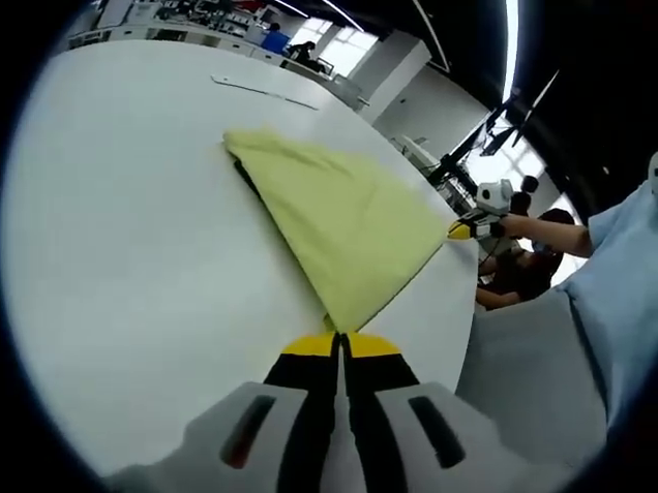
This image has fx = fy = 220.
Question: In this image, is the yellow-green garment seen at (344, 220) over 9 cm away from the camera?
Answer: yes

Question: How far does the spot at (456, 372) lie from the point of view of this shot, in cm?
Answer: The camera is 16.9 cm from the spot at (456, 372).

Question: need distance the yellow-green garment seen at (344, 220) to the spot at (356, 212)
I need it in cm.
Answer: Around 3.1 cm.

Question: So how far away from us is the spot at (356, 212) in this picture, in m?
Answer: Roughly 0.233 m.

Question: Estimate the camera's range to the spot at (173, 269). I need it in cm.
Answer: Estimated at 9.5 cm.

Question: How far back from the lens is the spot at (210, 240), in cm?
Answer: I'd say 12.0 cm.

